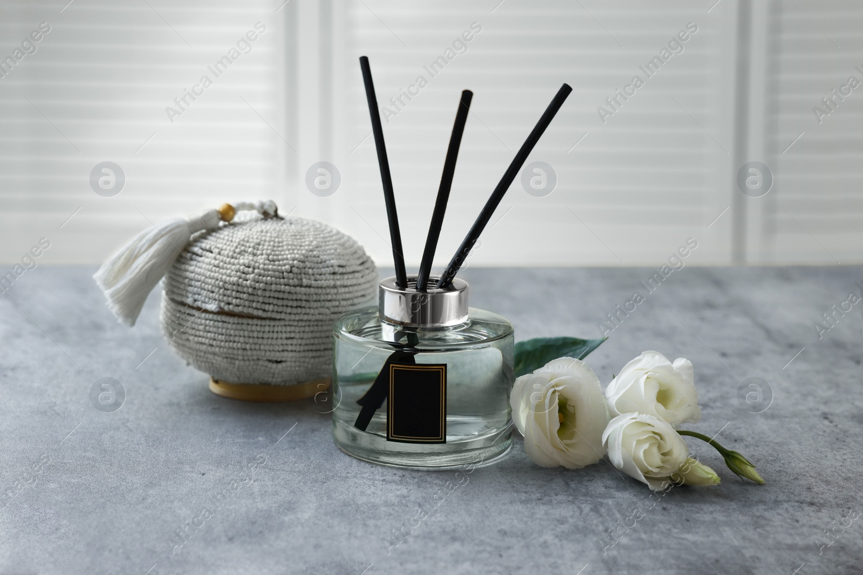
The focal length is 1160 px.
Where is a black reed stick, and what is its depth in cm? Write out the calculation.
Position in the image: (384, 175)
Edge pixels: (363, 56), (403, 289)
Size in pixels = sqrt((403 - 363)^2 + (289 - 56)^2) = 236 px
True size: about 11.6 cm
Depth = focal length * true size / size in pixels = 1160 * 11.6 / 236 = 57.0 cm
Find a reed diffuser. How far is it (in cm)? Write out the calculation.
Position in the image: (429, 342)
Edge pixels: (412, 466), (467, 90)
Size in pixels = sqrt((467 - 412)^2 + (466 - 90)^2) = 380 px
True size: about 18.2 cm
Depth = focal length * true size / size in pixels = 1160 * 18.2 / 380 = 55.6 cm
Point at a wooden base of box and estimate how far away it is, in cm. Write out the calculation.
Position in the image: (268, 390)
Edge pixels: (211, 390), (329, 387)
Size in pixels = sqrt((329 - 211)^2 + (390 - 387)^2) = 118 px
True size: about 6.6 cm
Depth = focal length * true size / size in pixels = 1160 * 6.6 / 118 = 64.9 cm
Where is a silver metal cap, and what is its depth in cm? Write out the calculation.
Position in the image: (423, 303)
Edge pixels: (378, 302), (467, 304)
Size in pixels = sqrt((467 - 378)^2 + (304 - 302)^2) = 89 px
True size: about 4.3 cm
Depth = focal length * true size / size in pixels = 1160 * 4.3 / 89 = 56.0 cm
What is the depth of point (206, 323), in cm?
61.3
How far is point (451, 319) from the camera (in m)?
0.558
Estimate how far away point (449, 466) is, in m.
0.560
